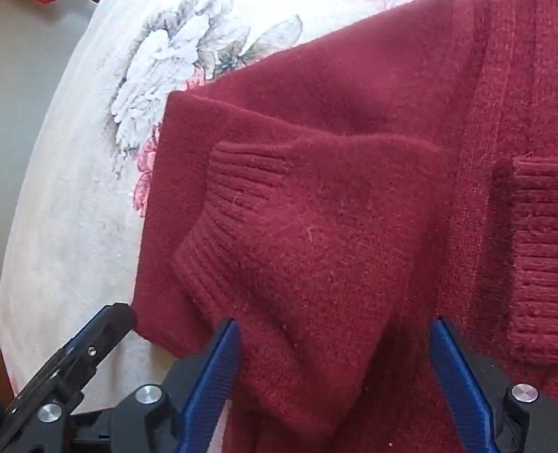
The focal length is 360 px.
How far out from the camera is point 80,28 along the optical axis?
65.58 inches

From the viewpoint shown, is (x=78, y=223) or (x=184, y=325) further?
(x=78, y=223)

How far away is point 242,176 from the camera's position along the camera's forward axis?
161 mm

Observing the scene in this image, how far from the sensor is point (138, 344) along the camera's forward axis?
239mm

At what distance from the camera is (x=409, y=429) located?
11.8 centimetres

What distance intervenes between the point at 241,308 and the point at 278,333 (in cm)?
2.0

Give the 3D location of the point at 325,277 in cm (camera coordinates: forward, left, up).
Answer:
(12.0, -1.6, -1.7)

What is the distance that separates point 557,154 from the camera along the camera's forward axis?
0.348ft

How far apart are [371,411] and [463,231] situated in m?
0.081

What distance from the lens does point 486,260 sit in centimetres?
11.6

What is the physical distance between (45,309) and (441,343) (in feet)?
1.452

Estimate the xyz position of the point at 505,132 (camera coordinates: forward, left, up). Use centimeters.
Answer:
(12.0, -8.9, 3.8)

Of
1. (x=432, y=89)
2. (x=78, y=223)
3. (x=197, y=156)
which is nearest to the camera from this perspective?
(x=432, y=89)

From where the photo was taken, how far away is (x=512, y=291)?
4.06 inches

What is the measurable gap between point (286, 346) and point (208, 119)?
13.2 cm

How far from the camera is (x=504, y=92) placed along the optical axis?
12.3cm

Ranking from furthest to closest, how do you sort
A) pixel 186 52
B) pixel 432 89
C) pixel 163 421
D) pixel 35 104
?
1. pixel 35 104
2. pixel 186 52
3. pixel 432 89
4. pixel 163 421

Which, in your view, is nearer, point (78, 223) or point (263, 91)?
point (263, 91)

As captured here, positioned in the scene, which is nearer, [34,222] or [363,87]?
[363,87]

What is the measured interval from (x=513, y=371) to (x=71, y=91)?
61.1 cm

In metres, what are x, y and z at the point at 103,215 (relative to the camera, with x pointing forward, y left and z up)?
(0.299, 0.158, 0.009)

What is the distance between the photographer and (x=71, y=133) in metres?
0.412

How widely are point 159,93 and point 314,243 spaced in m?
0.232
